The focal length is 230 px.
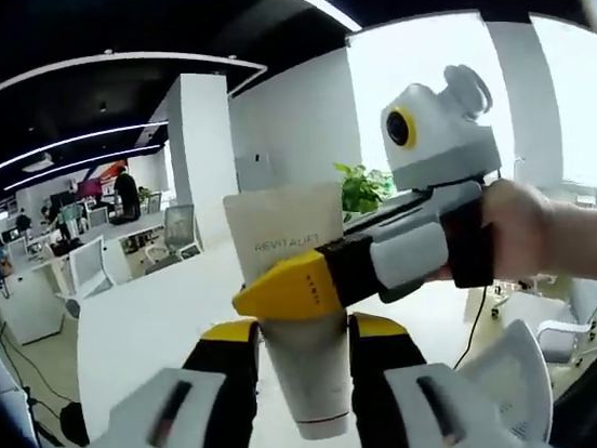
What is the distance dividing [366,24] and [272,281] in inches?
120.09

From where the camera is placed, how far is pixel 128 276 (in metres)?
1.852

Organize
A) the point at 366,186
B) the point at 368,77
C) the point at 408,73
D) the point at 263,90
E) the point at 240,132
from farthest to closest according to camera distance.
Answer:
the point at 240,132
the point at 263,90
the point at 368,77
the point at 408,73
the point at 366,186

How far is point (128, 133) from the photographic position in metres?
4.057

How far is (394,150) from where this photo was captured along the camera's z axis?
141 millimetres

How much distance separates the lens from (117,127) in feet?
11.091

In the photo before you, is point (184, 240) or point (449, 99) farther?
point (184, 240)

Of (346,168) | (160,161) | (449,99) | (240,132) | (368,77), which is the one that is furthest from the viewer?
(160,161)

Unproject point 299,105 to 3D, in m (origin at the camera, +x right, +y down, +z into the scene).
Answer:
(0.001, -1.638, 2.866)

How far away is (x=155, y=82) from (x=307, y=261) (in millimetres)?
3913

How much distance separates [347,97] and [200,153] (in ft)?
6.513

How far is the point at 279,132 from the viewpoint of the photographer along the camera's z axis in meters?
3.216

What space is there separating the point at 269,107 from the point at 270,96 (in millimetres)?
178

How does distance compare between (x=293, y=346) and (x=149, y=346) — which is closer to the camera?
(x=293, y=346)

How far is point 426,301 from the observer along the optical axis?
0.548 meters

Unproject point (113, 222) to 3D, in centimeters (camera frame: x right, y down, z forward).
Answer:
(-278.0, 2.0, 258.3)

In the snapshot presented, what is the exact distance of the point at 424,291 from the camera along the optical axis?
59.0cm

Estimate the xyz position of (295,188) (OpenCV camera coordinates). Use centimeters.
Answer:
(-0.1, -1.6, 10.5)

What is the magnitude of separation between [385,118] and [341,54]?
296.0 centimetres

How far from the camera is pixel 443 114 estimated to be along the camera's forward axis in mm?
94

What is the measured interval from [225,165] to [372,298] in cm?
285.0

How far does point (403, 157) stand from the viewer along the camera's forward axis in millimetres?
132

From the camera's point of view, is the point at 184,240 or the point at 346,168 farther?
the point at 184,240
